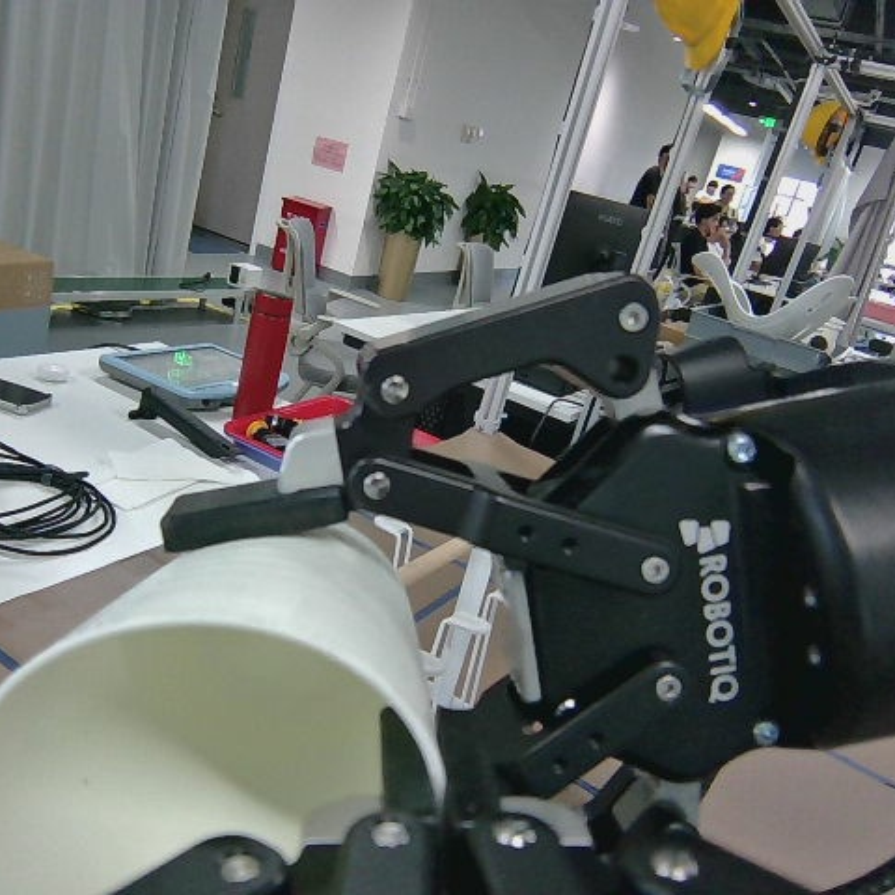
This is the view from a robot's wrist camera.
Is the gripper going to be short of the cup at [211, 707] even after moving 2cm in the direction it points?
Yes.
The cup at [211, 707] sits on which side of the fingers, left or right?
Left.
